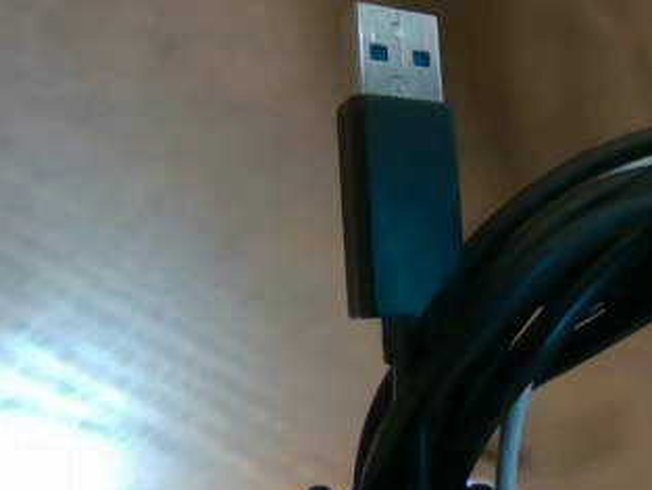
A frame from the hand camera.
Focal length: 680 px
Question: I'd like the real length of the black USB plug at (394, 117), please.
Answer: Around 4.7 centimeters.

Question: How much jaw opening does the black USB plug at (394, 117) require?
Answer: Around 1.7 centimeters.

Question: How far is the black USB plug at (394, 117) from me, looking through this camera?
Answer: Around 9.6 centimeters.

